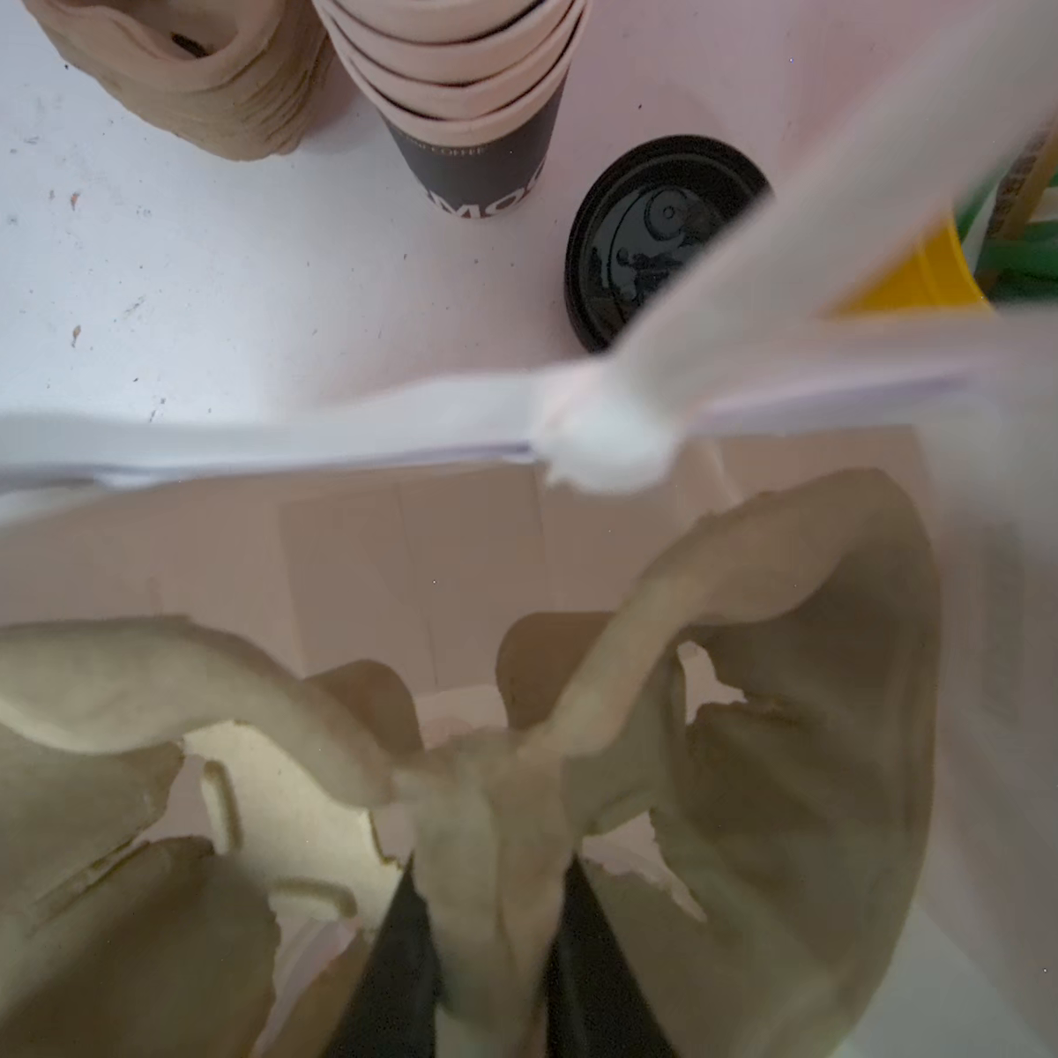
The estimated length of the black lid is 0.095 m.
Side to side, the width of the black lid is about 0.054 m.
